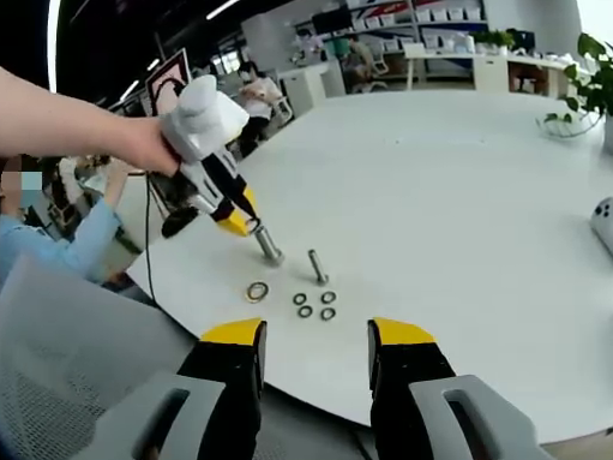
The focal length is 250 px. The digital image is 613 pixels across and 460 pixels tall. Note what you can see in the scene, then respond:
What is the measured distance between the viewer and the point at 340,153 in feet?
2.08

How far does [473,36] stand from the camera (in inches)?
76.88

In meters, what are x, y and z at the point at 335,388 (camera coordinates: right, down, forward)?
(0.029, 0.165, 0.226)

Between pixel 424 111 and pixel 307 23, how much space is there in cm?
528.1

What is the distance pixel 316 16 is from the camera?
10.014 feet

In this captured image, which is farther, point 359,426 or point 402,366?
point 359,426

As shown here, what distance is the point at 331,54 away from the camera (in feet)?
11.40

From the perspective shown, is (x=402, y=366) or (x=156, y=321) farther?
(x=156, y=321)

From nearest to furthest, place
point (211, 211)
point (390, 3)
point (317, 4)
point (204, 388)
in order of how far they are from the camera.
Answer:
point (204, 388)
point (211, 211)
point (390, 3)
point (317, 4)

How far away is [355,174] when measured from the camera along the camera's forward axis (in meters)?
0.53

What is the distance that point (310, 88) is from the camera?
126.15 inches

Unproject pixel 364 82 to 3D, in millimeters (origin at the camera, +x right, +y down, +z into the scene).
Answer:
(1027, -2587, 3872)

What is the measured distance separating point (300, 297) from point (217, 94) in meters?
0.26

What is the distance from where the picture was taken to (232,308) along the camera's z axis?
0.35 m

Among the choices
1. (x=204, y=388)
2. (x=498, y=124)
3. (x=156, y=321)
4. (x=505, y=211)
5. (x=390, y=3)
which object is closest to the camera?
(x=204, y=388)

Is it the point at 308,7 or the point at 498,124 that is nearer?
the point at 498,124

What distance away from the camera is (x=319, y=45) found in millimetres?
3773

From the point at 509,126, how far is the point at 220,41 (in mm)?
6032

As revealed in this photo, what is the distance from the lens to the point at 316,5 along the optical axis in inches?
152.70

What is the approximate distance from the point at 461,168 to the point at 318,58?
4.69 meters

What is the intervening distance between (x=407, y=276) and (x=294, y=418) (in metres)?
0.22

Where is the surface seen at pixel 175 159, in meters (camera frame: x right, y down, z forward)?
(-0.145, -0.076, 0.247)

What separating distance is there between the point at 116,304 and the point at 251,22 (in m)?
6.22
